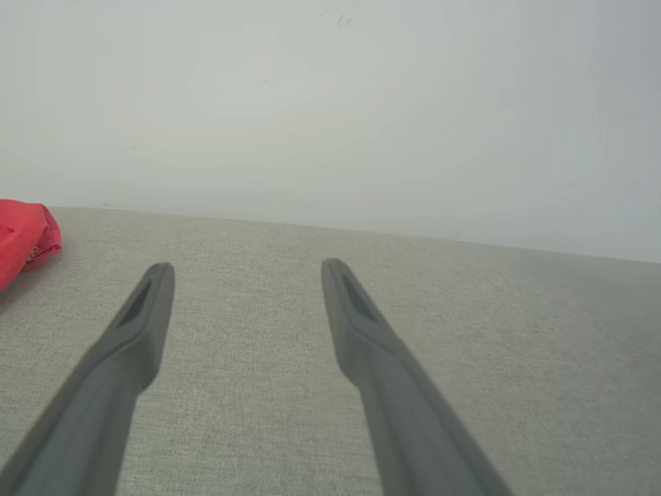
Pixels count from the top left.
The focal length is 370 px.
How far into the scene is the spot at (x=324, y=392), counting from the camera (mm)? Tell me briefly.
251 millimetres from the camera.

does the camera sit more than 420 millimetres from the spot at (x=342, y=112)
yes

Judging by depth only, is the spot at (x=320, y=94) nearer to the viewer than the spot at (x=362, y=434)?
no

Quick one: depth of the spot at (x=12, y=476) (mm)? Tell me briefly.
Estimated at 47 millimetres.

